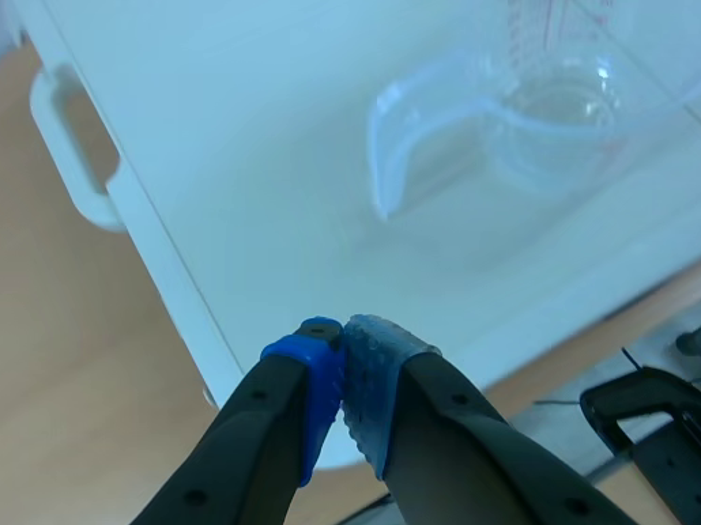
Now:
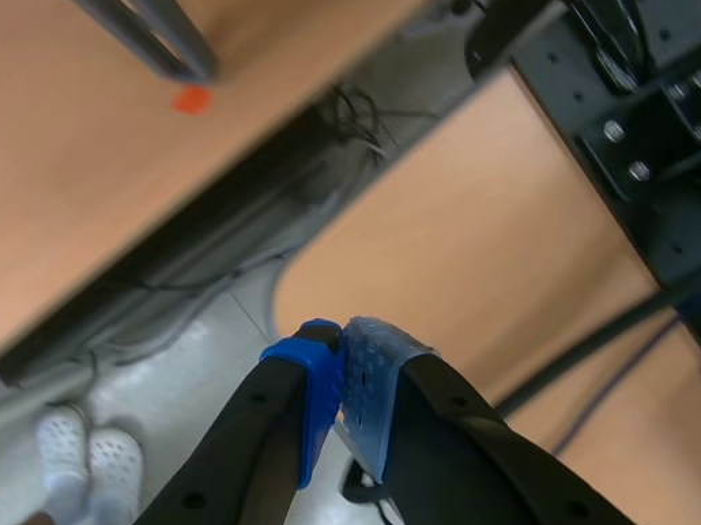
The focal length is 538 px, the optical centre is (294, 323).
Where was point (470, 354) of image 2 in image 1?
out of view
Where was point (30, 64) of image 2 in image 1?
hidden
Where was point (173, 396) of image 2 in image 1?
out of view
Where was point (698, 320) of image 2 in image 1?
out of view
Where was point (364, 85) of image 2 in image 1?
hidden
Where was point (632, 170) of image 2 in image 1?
out of view
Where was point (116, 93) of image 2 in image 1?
hidden
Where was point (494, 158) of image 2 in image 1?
out of view
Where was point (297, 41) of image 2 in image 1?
hidden
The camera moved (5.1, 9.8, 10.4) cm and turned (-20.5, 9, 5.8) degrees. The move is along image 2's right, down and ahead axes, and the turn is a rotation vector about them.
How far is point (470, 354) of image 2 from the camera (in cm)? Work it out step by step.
Same point in image 1: out of view, so can't triangulate
Estimated depth ≈ 38.3 cm
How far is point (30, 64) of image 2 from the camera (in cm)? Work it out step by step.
Same point in image 1: hidden, so can't triangulate
Estimated depth ≈ 39.0 cm
